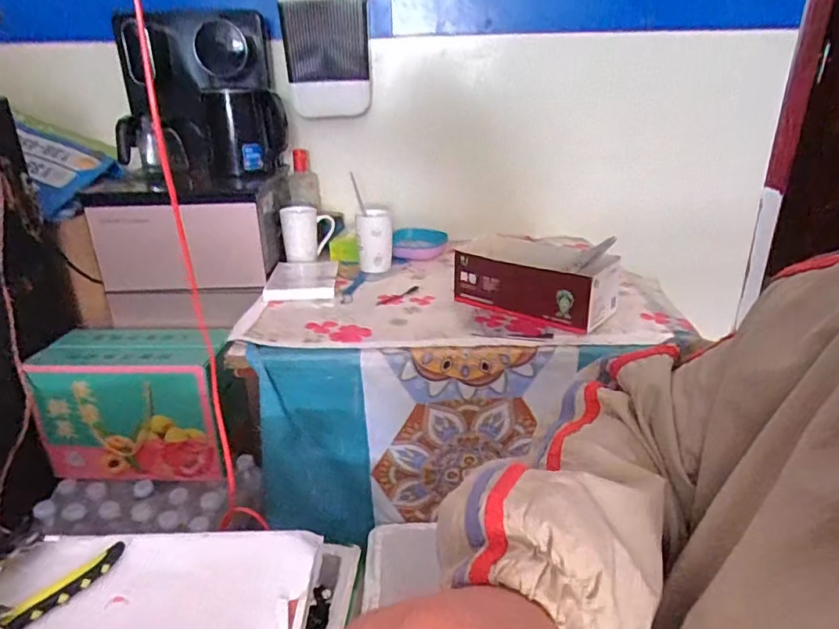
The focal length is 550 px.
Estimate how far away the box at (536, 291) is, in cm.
91.8
